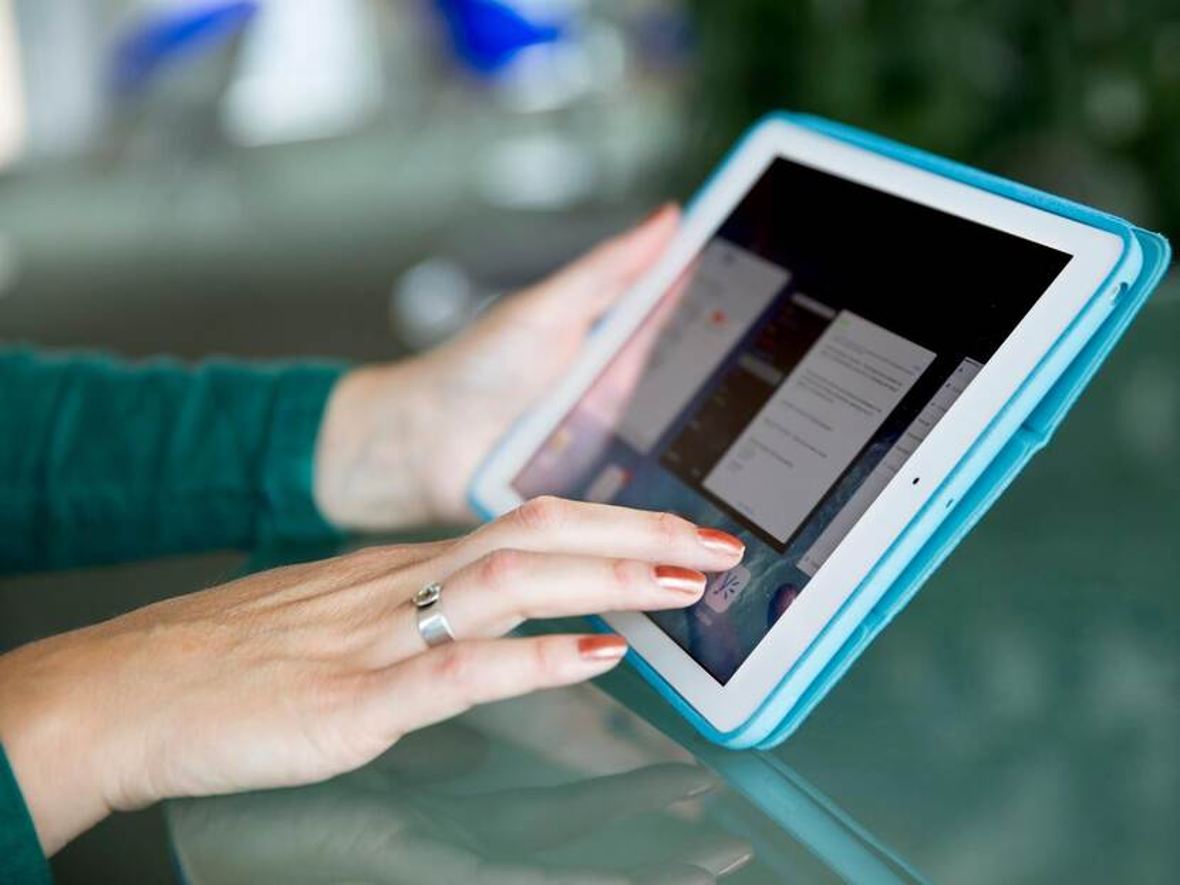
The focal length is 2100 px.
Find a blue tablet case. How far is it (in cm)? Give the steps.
Location: (963, 478)
Edges: (769, 746), (1088, 211)
Span in the image = √((1088 − 769)² + (746 − 211)²) = 623 px
Actual span ≈ 16.3 cm
Depth = focal length × actual span / span in the image = 2100 × 16.3 / 623 = 54.9 cm
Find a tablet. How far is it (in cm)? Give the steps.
Location: (808, 384)
Edges: (609, 618), (1007, 197)
Span in the image = √((1007 − 609)² + (618 − 197)²) = 579 px
Actual span ≈ 16.9 cm
Depth = focal length × actual span / span in the image = 2100 × 16.9 / 579 = 61.3 cm
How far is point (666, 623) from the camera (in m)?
0.601
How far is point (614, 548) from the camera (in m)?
0.566
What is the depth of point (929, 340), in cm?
58.0
